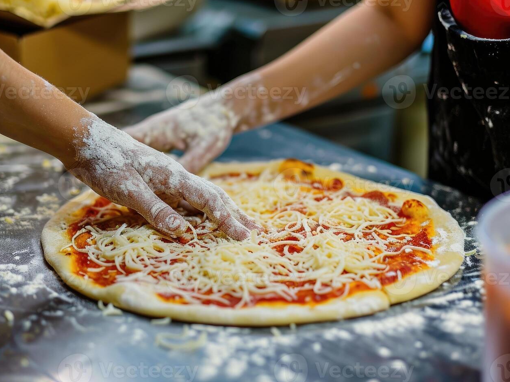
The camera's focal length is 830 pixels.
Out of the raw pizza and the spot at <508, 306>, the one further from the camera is the raw pizza.
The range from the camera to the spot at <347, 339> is 24 inches.
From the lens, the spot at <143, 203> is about 28 inches away.
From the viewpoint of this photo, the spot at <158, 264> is 27 inches away.
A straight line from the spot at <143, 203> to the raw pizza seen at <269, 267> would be 5 inches long.
